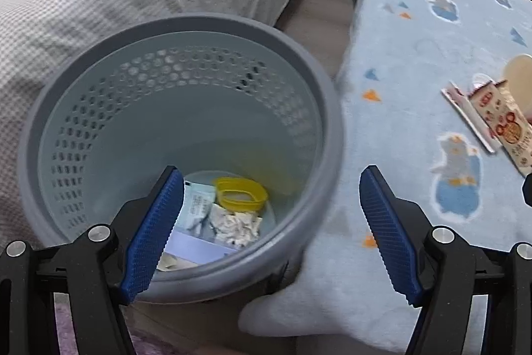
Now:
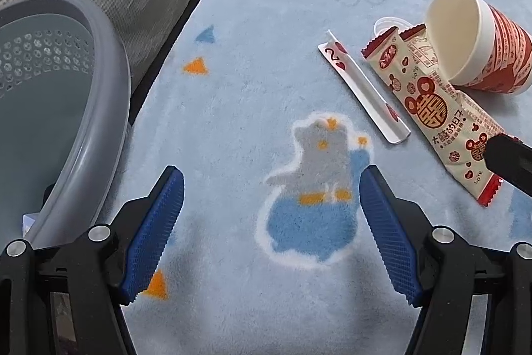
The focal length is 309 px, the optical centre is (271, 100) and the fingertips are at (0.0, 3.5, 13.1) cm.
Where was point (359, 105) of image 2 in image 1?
[470, 129]
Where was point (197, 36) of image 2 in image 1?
[365, 74]
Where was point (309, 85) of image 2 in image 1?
[441, 114]
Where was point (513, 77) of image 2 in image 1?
out of view
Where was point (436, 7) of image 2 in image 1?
[509, 69]
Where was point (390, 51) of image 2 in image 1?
[487, 96]
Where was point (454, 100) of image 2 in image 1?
[525, 127]
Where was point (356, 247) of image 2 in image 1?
[481, 210]
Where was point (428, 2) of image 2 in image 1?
[499, 63]
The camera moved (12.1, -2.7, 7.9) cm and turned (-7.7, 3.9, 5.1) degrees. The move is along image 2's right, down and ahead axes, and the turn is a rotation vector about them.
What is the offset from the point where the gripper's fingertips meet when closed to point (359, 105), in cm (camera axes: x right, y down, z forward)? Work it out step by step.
In image 1: (470, 129)
Lens distortion: too large to triangulate
Estimated depth ~ 18.6 cm
Right of the camera = (x - centre x) * depth / focal length = (359 - 271) * 18.6 / 309 = 5.3 cm
Down from the camera = (y - centre y) * depth / focal length = (105 - 100) * 18.6 / 309 = 0.3 cm
From the fingertips = (right, down, depth) - fingertips = (5.3, 0.3, 18.6) - (0.0, 3.5, 13.1) = (5.3, -3.2, 5.5) cm
Would the fingertips close on that exact spot? no
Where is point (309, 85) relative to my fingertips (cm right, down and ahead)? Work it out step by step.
In image 1: (441, 114)
Lens distortion: too large to triangulate
Estimated depth ~ 19.2 cm
Right of the camera = (x - centre x) * depth / focal length = (309 - 271) * 19.2 / 309 = 2.4 cm
Down from the camera = (y - centre y) * depth / focal length = (85 - 100) * 19.2 / 309 = -0.9 cm
From the fingertips = (right, down, depth) - fingertips = (2.4, -0.9, 19.2) - (0.0, 3.5, 13.1) = (2.4, -4.4, 6.1) cm
Would the fingertips close on that exact spot? no
